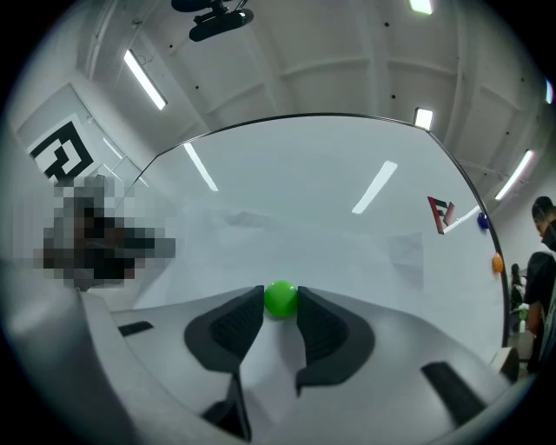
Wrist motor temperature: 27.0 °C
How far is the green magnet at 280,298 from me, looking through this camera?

0.106 metres.

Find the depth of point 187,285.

0.127 metres.

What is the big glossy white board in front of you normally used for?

Writing and drawing with markers

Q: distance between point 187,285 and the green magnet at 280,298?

0.111 metres.

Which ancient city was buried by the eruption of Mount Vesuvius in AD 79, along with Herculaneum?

Pompeii was buried by the eruption along with Herculaneum.

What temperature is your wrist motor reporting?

My wrist motor is reporting 27.0 °C.

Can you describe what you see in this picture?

A gripper with two dark fingers is at a small bright green object in front of a large white board, in a white room with ceiling lights and a person at the right edge.

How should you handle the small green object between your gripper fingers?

Hold it with a gentle, steady grip so it doesn't slip out or get squeezed too hard.

